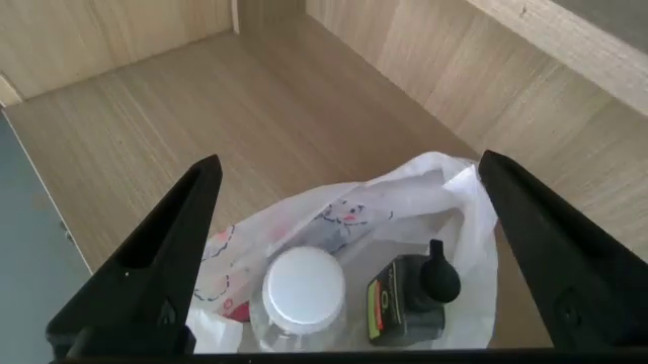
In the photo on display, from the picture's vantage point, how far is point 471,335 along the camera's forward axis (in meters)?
0.291

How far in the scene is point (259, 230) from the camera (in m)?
0.303

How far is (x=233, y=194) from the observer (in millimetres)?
338

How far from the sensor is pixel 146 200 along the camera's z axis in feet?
1.054

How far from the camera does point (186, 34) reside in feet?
1.541

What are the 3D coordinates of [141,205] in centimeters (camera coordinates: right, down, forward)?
(-17.5, 2.5, 31.8)

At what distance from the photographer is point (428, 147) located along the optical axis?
409 mm

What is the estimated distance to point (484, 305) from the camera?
30.2 cm

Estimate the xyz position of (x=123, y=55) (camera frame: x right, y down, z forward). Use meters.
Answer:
(-0.265, -0.168, 0.435)

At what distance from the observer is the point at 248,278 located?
1.020 ft

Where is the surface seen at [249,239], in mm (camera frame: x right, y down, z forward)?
(-66, 55, 303)

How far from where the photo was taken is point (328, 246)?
14.07 inches
